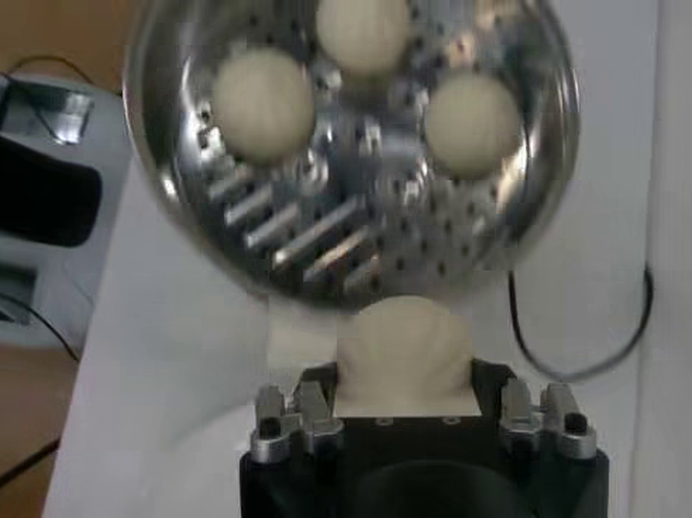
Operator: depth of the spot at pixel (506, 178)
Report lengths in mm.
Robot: 353
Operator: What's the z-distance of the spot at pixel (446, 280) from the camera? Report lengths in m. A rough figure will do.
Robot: 0.36
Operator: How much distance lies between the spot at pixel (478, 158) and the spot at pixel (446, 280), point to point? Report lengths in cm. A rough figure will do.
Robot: 10
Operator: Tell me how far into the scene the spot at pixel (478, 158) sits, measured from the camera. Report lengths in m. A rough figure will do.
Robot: 0.34
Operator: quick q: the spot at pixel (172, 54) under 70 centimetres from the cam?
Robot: yes
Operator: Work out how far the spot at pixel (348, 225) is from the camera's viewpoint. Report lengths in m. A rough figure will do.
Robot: 0.36
